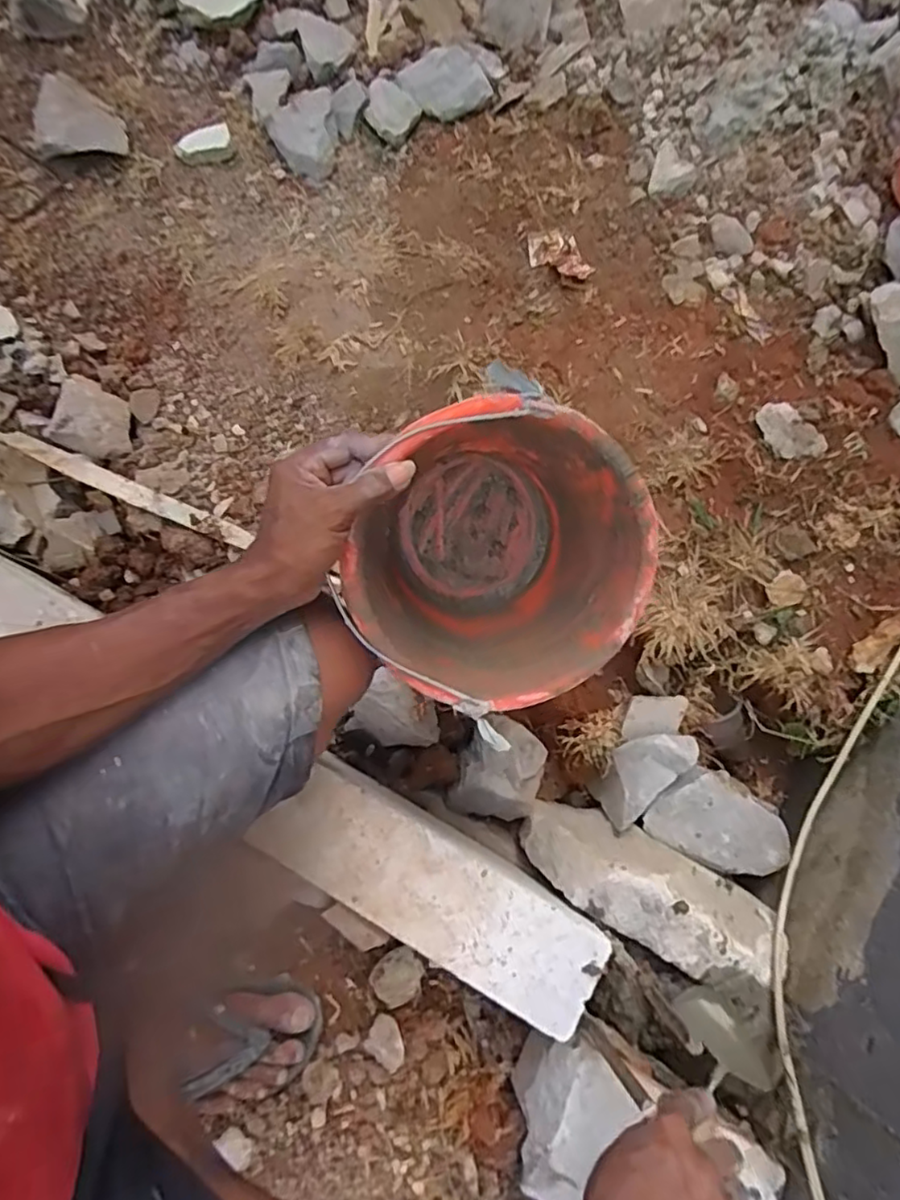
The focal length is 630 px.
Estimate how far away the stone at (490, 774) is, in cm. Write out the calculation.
Edge pixels: (505, 715), (469, 816)
True size ≈ 13.6 cm
Size in the image = √((505 - 469)² + (816 - 715)²) = 107 px
Depth = focal length · true size / size in the image = 630 · 13.6 / 107 = 80.1 cm
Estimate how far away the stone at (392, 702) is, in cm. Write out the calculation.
Edge pixels: (362, 696), (437, 743)
True size ≈ 11.0 cm
Size in the image = √((437 - 362)² + (743 - 696)²) = 89 px
Depth = focal length · true size / size in the image = 630 · 11.0 / 89 = 77.9 cm
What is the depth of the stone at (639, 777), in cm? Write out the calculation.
Edge pixels: (608, 819), (695, 738)
True size ≈ 14.8 cm
Size in the image = √((695 - 608)² + (819 - 738)²) = 119 px
Depth = focal length · true size / size in the image = 630 · 14.8 / 119 = 78.4 cm
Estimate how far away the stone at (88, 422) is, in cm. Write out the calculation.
Edge pixels: (53, 412), (132, 447)
True size ≈ 11.7 cm
Size in the image = √((132 - 53)² + (447 - 412)²) = 86 px
Depth = focal length · true size / size in the image = 630 · 11.7 / 86 = 85.7 cm
